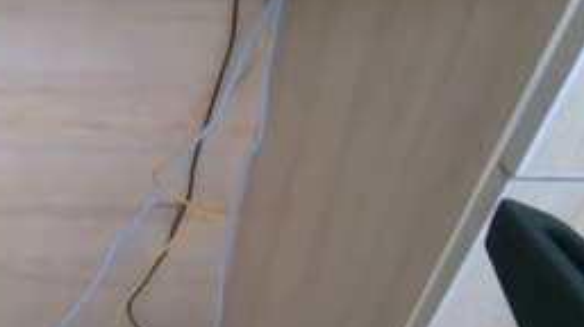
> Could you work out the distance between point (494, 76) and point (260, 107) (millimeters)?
around 536mm
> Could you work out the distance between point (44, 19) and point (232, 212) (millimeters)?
around 398mm
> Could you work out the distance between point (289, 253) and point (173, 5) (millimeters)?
around 317mm
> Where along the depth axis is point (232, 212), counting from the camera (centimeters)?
around 113.1cm
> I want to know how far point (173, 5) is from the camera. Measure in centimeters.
around 91.1cm
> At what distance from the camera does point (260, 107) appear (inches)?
around 39.3in
